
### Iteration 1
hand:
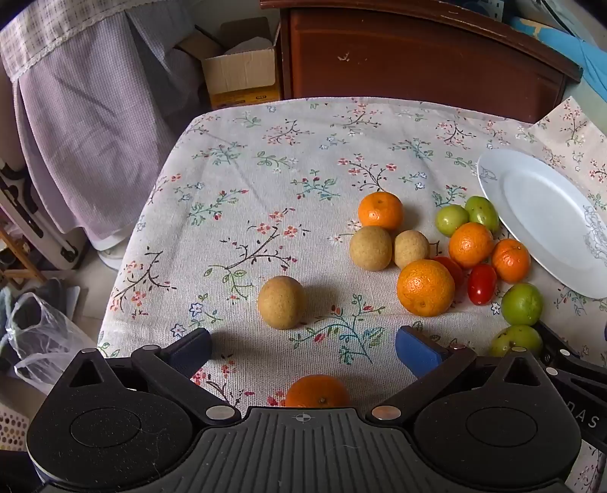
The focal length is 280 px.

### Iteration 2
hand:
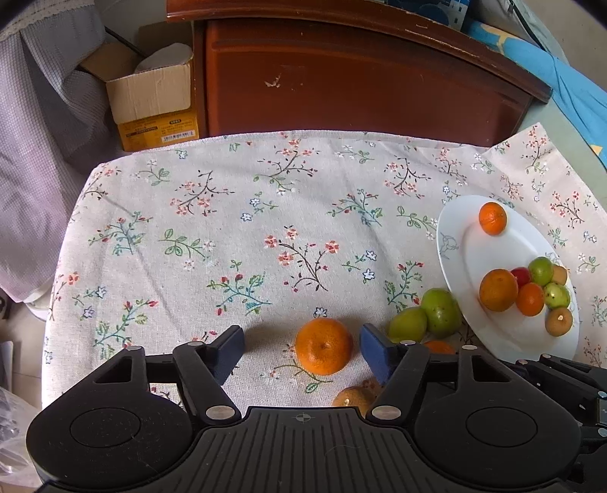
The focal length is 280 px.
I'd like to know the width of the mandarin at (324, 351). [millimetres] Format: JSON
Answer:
{"estimate_mm": 33}
